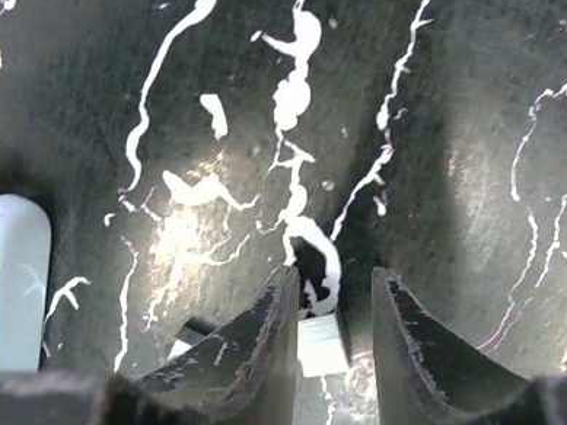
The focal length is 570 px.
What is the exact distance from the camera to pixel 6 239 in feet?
0.459

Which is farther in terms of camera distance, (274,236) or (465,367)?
(274,236)

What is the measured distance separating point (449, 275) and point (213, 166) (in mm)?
68

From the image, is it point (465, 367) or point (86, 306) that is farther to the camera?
point (86, 306)

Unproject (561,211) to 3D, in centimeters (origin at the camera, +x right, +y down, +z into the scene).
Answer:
(7.1, 0.0, 13.9)

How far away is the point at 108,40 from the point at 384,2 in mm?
68

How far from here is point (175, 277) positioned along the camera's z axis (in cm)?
16.0

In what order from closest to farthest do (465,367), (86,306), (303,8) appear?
(465,367) < (303,8) < (86,306)

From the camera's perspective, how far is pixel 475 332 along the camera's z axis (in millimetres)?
151

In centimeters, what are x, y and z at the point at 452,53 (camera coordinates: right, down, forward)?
(4.1, -3.8, 13.4)

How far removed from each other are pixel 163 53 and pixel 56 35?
28 mm

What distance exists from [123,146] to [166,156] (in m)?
0.012

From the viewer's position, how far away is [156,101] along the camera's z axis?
0.148 metres

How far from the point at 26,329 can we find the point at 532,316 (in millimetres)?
134

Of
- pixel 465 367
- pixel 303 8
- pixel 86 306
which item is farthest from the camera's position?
pixel 86 306

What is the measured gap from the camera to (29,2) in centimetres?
14.7

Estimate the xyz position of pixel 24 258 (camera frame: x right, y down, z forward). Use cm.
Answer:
(-6.3, 1.1, 14.7)

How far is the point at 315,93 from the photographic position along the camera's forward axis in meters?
0.141

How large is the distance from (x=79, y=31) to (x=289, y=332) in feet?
0.299

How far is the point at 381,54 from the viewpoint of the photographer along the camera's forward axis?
13.7 cm

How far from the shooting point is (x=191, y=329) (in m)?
0.163

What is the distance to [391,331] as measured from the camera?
10.1 cm
